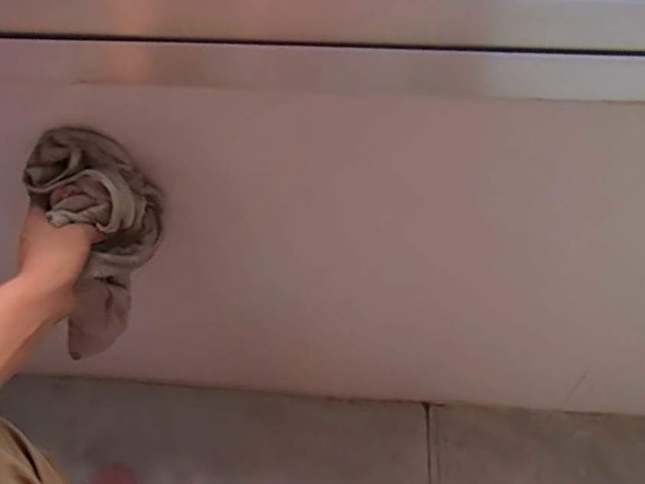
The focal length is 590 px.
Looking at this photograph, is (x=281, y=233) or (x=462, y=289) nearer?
(x=281, y=233)

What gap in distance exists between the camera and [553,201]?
1.061m

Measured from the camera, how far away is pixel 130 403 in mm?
990

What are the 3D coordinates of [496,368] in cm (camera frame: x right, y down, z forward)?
(35.0, 25.4, 118.3)

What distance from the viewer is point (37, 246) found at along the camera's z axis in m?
0.535

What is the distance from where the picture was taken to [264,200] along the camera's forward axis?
844mm

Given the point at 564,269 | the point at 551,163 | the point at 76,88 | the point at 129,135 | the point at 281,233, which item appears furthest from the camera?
the point at 564,269

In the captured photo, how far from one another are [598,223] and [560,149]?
7.38 inches

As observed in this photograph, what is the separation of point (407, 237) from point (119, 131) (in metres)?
0.542

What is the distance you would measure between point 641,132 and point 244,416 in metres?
0.835

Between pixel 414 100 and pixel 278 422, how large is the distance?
0.565 meters

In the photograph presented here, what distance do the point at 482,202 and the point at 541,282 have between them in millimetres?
231

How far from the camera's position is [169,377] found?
3.284ft

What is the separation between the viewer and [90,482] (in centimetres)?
92.5

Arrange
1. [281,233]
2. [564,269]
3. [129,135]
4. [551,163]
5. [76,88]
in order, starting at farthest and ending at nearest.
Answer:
[564,269] > [551,163] > [281,233] > [129,135] > [76,88]

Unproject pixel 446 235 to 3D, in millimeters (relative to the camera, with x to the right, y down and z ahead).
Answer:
(215, -11, 1026)

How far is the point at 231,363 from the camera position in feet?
3.299

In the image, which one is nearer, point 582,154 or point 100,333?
point 100,333

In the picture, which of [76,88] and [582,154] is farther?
[582,154]

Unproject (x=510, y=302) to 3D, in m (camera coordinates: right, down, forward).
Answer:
(0.359, 0.116, 1.126)

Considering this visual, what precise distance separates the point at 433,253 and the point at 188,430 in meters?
0.514

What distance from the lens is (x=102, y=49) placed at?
49.2 cm

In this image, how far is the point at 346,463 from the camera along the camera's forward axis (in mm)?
945
